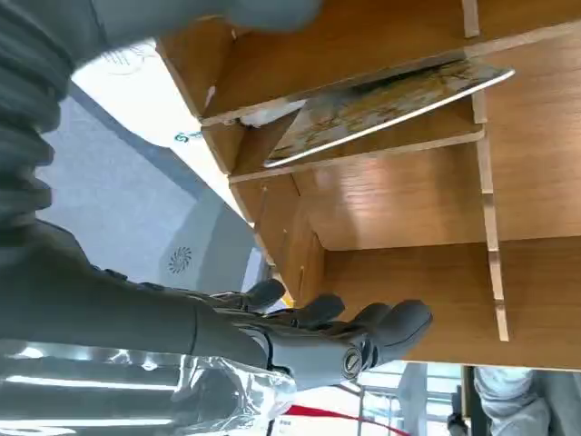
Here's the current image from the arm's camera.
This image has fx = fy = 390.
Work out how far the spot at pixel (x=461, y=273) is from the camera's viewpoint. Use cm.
19.7 cm
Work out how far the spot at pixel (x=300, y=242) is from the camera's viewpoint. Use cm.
21.2 cm
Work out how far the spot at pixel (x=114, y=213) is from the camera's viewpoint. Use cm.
221.2 cm
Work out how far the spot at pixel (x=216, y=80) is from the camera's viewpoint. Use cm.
15.8 cm
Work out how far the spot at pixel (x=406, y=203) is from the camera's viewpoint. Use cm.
19.6 cm
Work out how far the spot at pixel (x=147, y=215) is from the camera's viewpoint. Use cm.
218.0 cm
